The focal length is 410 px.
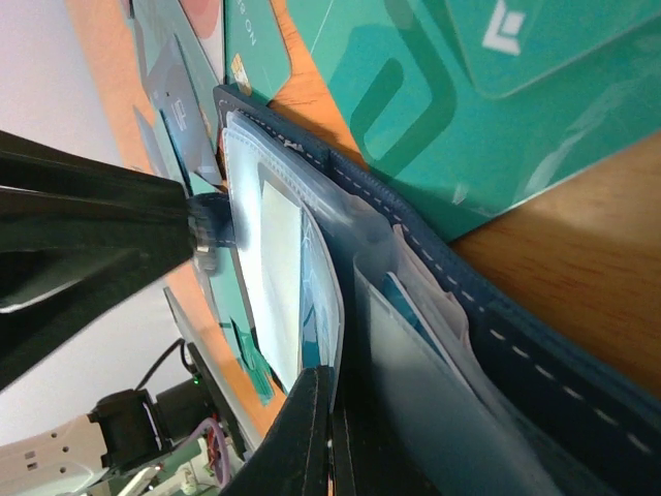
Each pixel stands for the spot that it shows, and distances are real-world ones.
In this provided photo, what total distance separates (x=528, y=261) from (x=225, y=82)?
0.326 feet

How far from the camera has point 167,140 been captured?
0.216 m

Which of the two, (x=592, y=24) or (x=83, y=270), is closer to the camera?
(x=592, y=24)

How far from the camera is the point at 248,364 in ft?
0.797

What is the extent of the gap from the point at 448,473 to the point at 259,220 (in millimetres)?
74

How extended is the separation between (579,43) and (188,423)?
540 mm

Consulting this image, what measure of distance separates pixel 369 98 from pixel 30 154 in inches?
4.13

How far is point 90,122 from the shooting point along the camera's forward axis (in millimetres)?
654

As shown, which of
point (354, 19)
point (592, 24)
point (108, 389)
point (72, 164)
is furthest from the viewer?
point (108, 389)

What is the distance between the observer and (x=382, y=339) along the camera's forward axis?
0.067 meters

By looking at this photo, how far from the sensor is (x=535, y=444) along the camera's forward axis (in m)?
0.049

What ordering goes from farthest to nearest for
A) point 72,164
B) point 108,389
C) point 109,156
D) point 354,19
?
1. point 108,389
2. point 109,156
3. point 72,164
4. point 354,19

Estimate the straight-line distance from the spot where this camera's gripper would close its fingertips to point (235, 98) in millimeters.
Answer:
78

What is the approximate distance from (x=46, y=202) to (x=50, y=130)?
663 millimetres

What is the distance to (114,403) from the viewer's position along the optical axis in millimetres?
455

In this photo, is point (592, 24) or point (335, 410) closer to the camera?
point (592, 24)

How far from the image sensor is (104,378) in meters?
0.758

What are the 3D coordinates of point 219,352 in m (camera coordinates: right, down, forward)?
(-0.094, 0.094, 0.353)

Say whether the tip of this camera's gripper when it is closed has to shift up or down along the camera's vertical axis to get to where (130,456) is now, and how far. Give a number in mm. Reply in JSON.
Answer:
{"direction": "down", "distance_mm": 194}

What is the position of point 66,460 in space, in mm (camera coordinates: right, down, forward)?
(-254, 209, 390)

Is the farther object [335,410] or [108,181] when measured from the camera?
[108,181]

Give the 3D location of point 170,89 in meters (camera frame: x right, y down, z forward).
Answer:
(-0.067, -0.067, 0.173)

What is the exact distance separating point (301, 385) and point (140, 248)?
0.067m

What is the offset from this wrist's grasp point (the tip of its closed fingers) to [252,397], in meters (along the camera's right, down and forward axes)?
(-0.053, 0.073, 0.188)

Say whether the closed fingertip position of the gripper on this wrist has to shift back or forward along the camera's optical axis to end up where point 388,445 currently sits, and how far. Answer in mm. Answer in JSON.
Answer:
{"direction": "back", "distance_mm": 36}

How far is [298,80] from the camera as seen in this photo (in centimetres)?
8.2

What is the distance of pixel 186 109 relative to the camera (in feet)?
0.528
